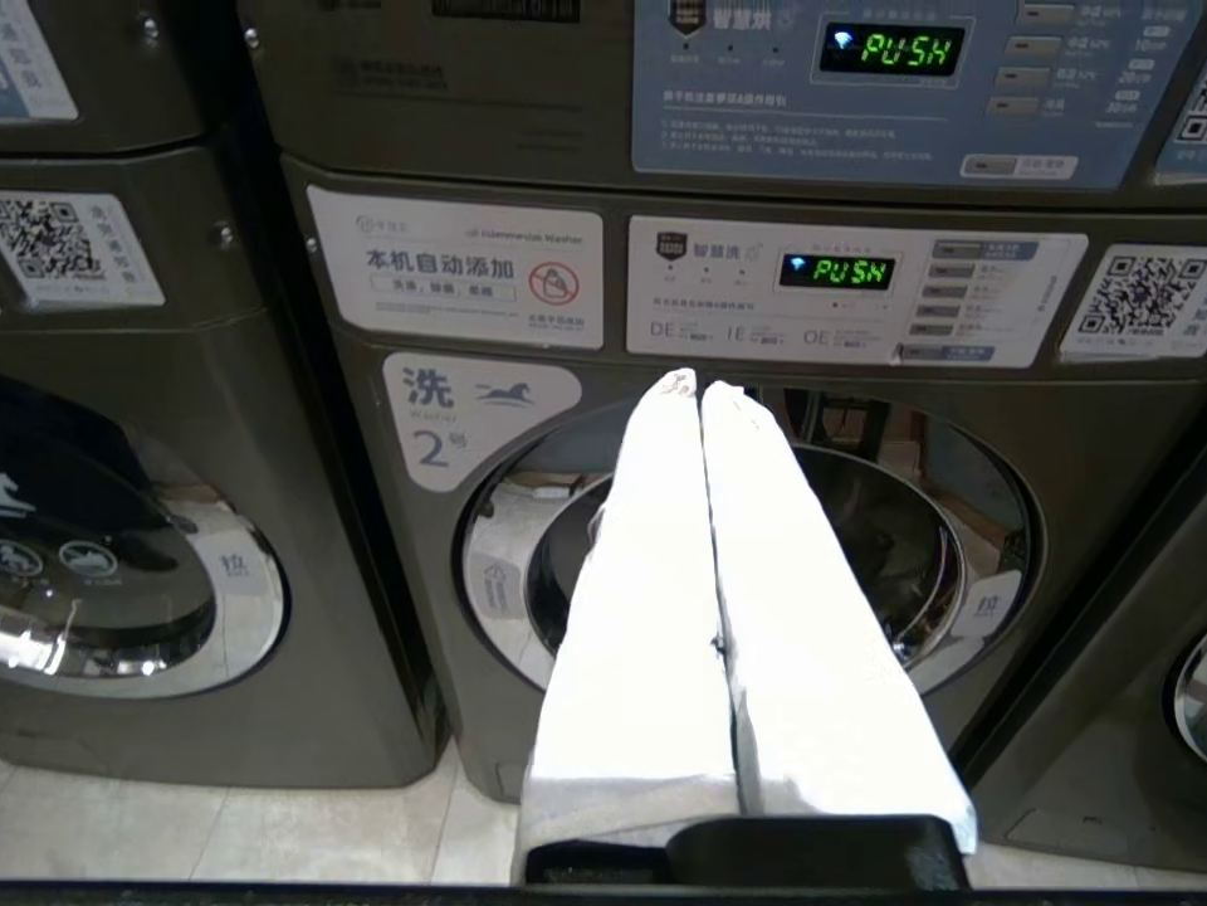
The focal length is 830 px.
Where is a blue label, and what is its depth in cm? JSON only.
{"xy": [792, 89], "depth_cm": 43.4}
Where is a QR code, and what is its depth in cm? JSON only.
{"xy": [1144, 291], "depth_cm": 52.8}
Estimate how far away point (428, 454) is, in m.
0.67
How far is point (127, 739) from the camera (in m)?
1.11
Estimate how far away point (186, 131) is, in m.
0.51
